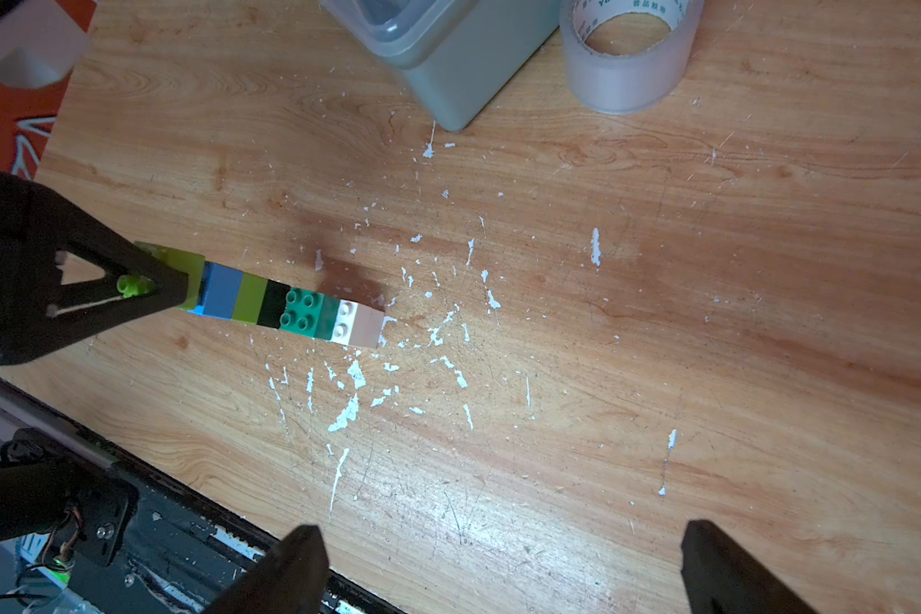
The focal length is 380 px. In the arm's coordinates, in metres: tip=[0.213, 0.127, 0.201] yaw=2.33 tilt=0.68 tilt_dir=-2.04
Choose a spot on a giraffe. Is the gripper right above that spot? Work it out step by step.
Giraffe: at (278, 303)
Going straight down, the gripper lands at: (572, 449)
Error right in the image ≈ -0.203 m
Error up in the image ≈ 0.097 m
Image right, in the arm's axes = (cos(yaw), sin(yaw)) = (cos(2.33), sin(2.33)) = (-0.688, 0.725)
Image up, in the arm's axes = (-sin(yaw), cos(yaw)) = (-0.725, -0.688)
Move = error right · image right + error up · image up = -0.203 · (-0.688, 0.725) + 0.097 · (-0.725, -0.688) = (0.069, -0.214) m
New position = tip + move = (0.213, 0.127) + (0.069, -0.214) = (0.282, -0.087) m
Length of the move = √(0.069² + (-0.214)²) = 0.225 m
Lined up (within 0.02 m)? 0.225 ≥ 0.02, so no
